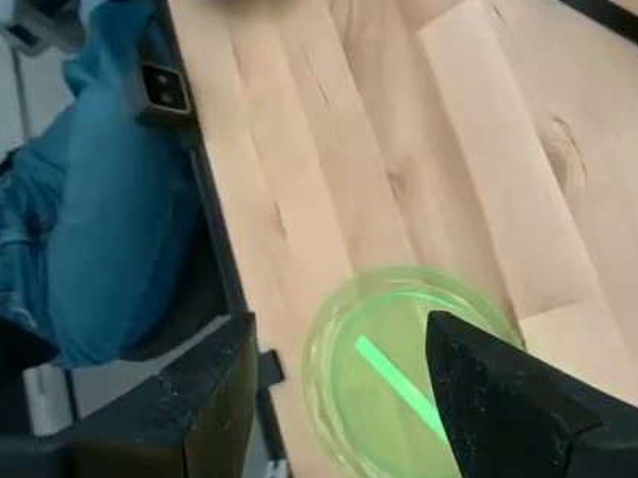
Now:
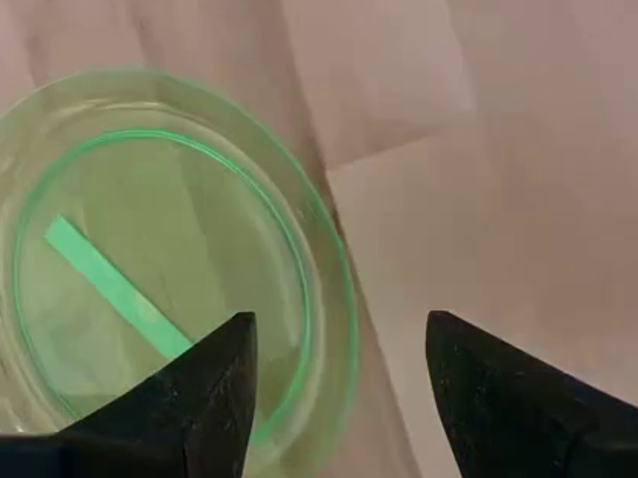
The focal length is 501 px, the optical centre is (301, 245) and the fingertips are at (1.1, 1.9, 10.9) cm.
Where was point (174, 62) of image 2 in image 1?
[431, 260]
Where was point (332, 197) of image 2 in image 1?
[522, 335]
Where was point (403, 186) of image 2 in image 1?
[562, 331]
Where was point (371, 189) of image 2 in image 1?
[544, 333]
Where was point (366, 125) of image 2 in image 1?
[539, 297]
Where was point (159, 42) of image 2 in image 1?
[423, 250]
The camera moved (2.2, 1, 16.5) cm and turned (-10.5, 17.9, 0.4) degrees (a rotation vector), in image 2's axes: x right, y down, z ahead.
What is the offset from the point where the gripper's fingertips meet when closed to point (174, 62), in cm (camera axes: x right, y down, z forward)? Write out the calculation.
In image 1: (431, 260)
Lens distortion: small
With the camera's turn undone = (431, 260) rotated by (10.5, -17.9, -0.4) degrees = (272, 167)
Parallax in y = 167 - 62 = 105 px
Pixels from centre = 167 - 245 = -78 px
Depth = (focal length * move down - pixels from centre * move ahead) / parallax = (501 * 1 - (-78) * 16.5) / 105 = (501 - (-1287)) / 105 = 1788 / 105 = 17.0 cm
Right of the camera = (x - centre x) * depth / focal length = (174 - 301) * 17.0 / 501 = -4.3 cm
Down from the camera = (y - centre y) * depth / focal length = (62 - 245) * 17.0 / 501 = -6.2 cm
From the fingertips = (right, down, depth) - fingertips = (-4.3, -6.2, 17.0) - (1.1, 1.9, 10.9) = (-5.4, -8.1, 6.1) cm
Would closing now pinch that exact spot? no
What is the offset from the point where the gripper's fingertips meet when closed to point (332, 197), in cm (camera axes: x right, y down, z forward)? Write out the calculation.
In image 1: (522, 335)
Lens distortion: too large to triangulate
Depth by eye ~ 15.2 cm
Right of the camera = (x - centre x) * depth / focal length = (332 - 301) * 15.2 / 501 = 0.9 cm
Down from the camera = (y - centre y) * depth / focal length = (197 - 245) * 15.2 / 501 = -1.5 cm
From the fingertips = (right, down, depth) - fingertips = (0.9, -1.5, 15.2) - (1.1, 1.9, 10.9) = (-0.2, -3.4, 4.3) cm
Would closing now pinch that exact spot? no
